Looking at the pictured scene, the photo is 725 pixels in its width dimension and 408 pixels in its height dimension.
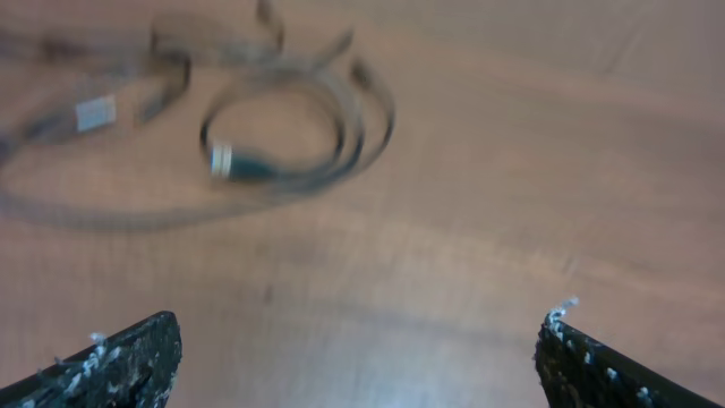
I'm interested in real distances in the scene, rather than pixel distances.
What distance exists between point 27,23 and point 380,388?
0.473 metres

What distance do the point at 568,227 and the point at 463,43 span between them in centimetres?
34.4

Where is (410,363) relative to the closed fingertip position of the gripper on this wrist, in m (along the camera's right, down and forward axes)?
(0.026, 0.051, 0.102)

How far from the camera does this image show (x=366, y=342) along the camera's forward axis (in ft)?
0.657

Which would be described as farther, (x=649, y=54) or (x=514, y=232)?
(x=649, y=54)

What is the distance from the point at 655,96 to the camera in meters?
0.522

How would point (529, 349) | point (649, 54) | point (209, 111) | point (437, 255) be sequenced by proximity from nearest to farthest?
point (529, 349)
point (437, 255)
point (209, 111)
point (649, 54)

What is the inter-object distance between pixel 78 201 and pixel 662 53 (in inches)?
27.56

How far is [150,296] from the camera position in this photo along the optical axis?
7.73 inches

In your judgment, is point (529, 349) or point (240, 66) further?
point (240, 66)

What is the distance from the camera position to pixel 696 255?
29.9 cm

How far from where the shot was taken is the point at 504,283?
0.244m

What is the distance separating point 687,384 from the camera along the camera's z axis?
0.217 metres

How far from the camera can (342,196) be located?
27.4 centimetres

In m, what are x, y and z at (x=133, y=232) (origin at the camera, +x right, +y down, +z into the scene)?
(-0.140, 0.017, 0.221)

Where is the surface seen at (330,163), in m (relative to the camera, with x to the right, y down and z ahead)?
(-0.027, -0.033, 0.297)

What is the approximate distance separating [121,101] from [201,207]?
143 millimetres

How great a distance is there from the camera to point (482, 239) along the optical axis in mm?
269

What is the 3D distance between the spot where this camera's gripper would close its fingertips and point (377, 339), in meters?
0.115

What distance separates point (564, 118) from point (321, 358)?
1.281 ft

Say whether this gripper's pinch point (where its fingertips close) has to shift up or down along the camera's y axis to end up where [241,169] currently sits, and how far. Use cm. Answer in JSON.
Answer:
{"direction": "up", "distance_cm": 6.0}

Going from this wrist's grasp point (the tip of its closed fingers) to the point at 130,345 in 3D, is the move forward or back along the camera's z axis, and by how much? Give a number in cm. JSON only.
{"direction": "back", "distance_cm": 2.0}

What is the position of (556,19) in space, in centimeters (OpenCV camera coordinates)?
(26.4, -25.3, 49.9)

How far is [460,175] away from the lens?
316 mm

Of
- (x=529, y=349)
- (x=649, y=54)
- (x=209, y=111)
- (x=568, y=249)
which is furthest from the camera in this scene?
(x=649, y=54)

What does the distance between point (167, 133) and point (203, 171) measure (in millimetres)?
55
